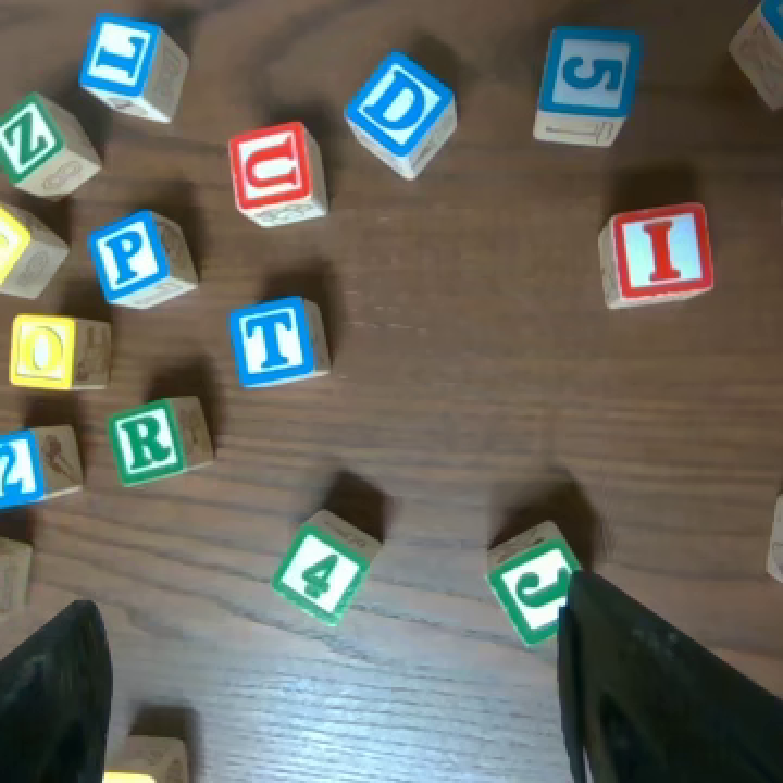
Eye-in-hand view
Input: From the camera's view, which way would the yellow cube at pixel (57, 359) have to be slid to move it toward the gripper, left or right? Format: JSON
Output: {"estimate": "right"}
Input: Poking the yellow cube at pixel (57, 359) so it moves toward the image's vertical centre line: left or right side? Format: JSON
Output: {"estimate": "left"}
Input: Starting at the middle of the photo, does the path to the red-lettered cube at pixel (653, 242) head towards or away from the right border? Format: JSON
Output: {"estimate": "towards"}
